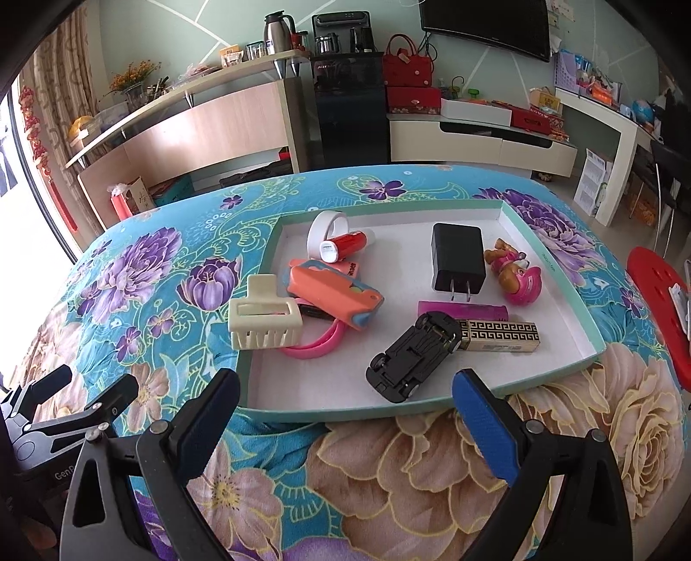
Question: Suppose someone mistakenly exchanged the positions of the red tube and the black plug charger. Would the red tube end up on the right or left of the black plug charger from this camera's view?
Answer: right

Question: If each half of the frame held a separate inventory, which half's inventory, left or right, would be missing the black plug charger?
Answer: left

